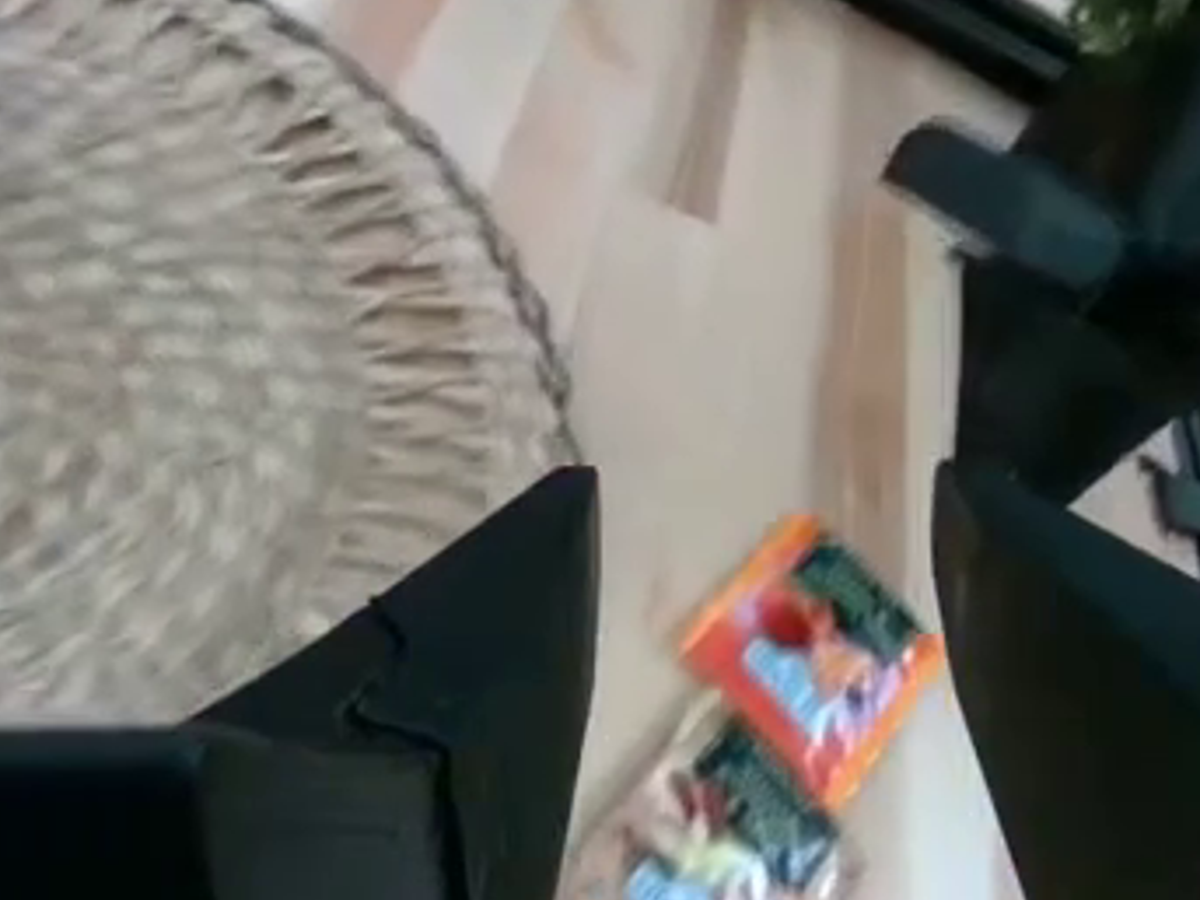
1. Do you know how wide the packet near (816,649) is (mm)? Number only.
66
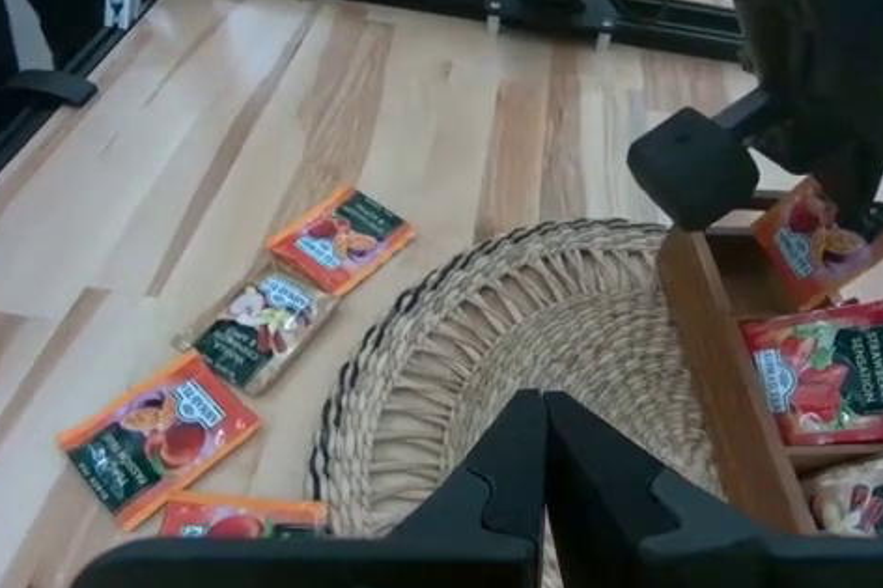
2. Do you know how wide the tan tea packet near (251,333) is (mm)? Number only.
73
